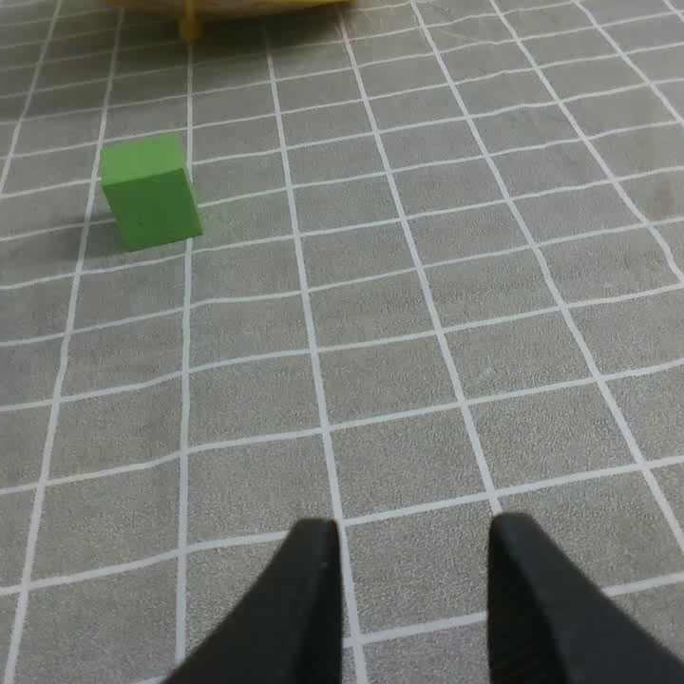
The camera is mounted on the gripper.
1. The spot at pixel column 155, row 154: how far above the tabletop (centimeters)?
3.5 centimeters
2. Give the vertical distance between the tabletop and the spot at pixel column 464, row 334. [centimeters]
0.0 centimeters
